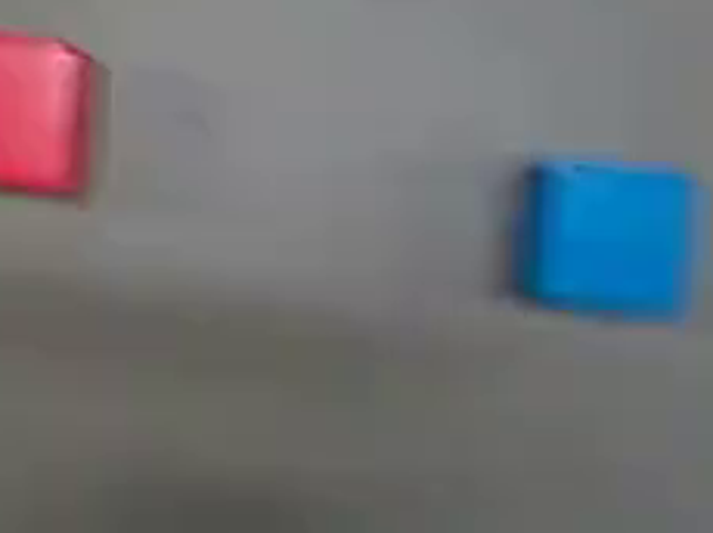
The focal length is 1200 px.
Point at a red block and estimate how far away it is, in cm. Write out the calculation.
Location: (10, 94)
Opposite edges: (2, 188), (14, 36)
Size in pixels = √((14 − 2)² + (188 − 36)²) = 152 px
Actual size ≈ 5.0 cm
Distance = focal length × actual size ÷ size in pixels = 1200 × 5.0 ÷ 152 = 39.5 cm
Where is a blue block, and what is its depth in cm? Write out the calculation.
Location: (602, 230)
Opposite edges: (599, 315), (612, 161)
Size in pixels = √((612 − 599)² + (315 − 161)²) = 155 px
Actual size ≈ 5.2 cm
Distance = focal length × actual size ÷ size in pixels = 1200 × 5.2 ÷ 155 = 40.3 cm
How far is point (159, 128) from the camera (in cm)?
44.9
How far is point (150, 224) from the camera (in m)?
0.45
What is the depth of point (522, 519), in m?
0.47
